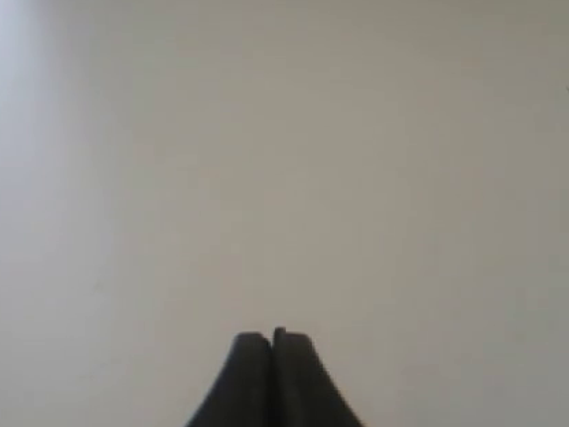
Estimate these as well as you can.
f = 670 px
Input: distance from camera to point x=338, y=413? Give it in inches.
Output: 3.5
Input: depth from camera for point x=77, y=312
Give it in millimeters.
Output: 259
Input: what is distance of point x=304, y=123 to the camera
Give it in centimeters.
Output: 35.7
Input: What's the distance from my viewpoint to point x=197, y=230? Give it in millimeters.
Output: 295
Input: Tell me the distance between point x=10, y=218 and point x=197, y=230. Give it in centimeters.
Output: 8.3
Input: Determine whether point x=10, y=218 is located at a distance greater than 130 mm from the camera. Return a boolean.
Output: True
